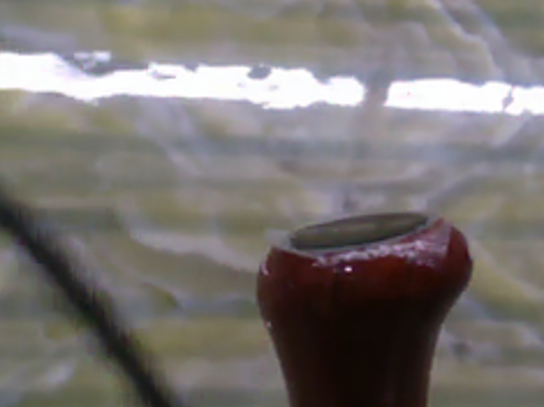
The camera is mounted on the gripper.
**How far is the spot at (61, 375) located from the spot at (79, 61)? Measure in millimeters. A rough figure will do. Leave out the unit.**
149

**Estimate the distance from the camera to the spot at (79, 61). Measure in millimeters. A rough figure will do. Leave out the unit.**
487

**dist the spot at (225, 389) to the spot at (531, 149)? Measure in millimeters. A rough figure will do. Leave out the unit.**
182

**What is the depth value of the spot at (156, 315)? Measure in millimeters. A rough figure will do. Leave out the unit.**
431

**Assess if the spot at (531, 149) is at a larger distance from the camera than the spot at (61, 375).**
Yes

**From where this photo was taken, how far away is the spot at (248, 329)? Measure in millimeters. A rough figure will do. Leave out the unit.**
430

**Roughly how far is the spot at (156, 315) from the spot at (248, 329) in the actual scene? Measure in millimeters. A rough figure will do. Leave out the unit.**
38

